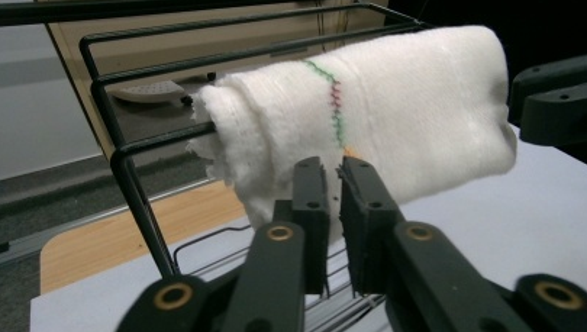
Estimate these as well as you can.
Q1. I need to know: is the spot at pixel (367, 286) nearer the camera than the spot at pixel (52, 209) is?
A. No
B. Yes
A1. B. Yes

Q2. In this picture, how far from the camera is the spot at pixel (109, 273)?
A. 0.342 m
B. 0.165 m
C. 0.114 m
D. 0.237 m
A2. A. 0.342 m

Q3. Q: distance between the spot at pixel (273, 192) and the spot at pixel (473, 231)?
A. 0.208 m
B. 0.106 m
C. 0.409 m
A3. C. 0.409 m

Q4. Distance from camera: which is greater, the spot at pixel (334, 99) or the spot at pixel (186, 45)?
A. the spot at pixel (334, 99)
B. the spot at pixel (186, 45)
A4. B. the spot at pixel (186, 45)

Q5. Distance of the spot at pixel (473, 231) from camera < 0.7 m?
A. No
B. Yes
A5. B. Yes

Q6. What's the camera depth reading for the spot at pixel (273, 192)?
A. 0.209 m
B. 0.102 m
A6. B. 0.102 m

